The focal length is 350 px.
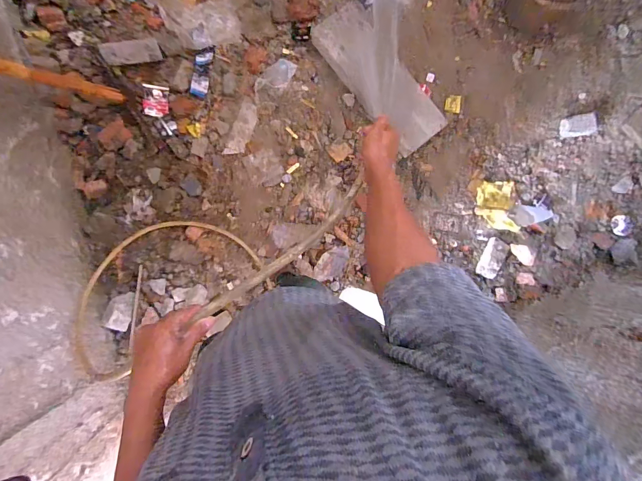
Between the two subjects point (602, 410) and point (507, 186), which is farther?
point (507, 186)

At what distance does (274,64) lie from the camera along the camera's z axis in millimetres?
1368

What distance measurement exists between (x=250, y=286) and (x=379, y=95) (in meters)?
1.11

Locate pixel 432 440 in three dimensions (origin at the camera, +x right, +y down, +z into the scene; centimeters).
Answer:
(6.4, 11.6, 20.4)

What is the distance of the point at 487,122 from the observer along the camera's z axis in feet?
4.67

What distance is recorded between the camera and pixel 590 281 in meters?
1.38

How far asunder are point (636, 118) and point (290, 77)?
4.689ft

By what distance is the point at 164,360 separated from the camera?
1.436 ft

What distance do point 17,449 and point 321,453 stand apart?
2.961ft

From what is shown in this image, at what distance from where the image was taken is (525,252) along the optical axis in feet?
4.52

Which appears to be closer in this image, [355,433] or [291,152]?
[355,433]

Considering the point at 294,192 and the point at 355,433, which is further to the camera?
the point at 294,192

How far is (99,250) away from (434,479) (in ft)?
4.72

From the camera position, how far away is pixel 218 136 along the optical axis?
1.36 meters

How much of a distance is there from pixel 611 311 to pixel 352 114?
111.2 centimetres

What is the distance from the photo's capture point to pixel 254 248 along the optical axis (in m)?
1.34

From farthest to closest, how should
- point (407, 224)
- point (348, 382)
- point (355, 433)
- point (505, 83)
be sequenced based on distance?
point (505, 83) > point (407, 224) > point (348, 382) > point (355, 433)

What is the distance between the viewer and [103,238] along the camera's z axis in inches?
52.25

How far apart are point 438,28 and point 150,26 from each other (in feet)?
3.68

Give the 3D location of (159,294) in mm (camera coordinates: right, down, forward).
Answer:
(-595, 201, 1303)

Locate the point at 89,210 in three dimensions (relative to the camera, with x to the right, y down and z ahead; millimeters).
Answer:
(-850, -111, 1297)

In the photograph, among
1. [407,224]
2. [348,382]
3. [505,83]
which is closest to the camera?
[348,382]

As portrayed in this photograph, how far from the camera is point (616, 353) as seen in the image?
2.840ft
